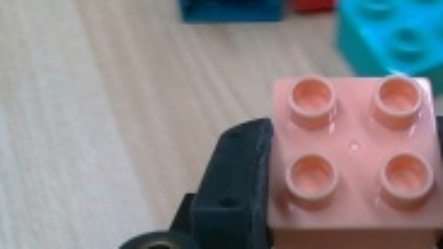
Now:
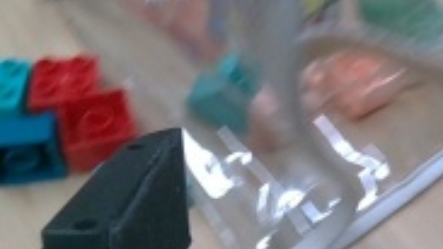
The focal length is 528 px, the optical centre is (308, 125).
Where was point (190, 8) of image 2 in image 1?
out of view
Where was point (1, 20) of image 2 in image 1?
out of view
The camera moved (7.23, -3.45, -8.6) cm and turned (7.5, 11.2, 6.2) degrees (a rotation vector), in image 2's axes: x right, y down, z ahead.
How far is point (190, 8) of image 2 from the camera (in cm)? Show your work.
In image 1: out of view, so can't triangulate
Depth by eye ≈ 34.3 cm
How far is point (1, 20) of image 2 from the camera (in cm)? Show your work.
In image 1: out of view, so can't triangulate
Depth by eye ≈ 31.5 cm
